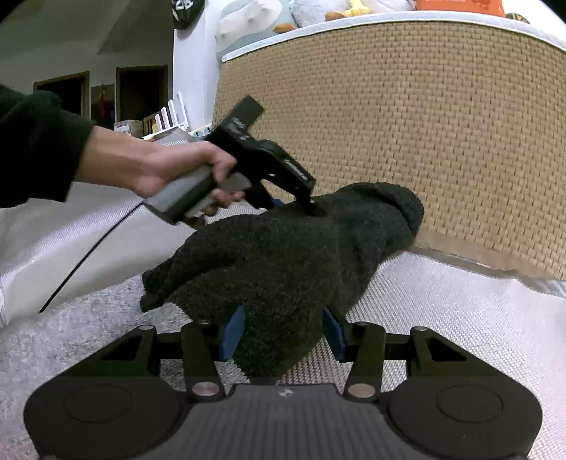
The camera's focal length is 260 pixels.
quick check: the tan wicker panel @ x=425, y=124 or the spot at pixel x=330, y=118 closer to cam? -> The tan wicker panel @ x=425, y=124.
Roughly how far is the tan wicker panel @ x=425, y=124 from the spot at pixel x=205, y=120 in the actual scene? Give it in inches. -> Roughly 26.6 inches.
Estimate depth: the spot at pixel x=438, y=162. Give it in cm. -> Roughly 33.4 centimeters.
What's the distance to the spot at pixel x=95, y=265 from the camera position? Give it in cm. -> Roughly 34.7 centimeters.
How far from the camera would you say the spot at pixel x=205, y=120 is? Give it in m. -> Roughly 0.757 meters.
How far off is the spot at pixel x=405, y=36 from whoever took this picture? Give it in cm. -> Roughly 30.4 centimeters.
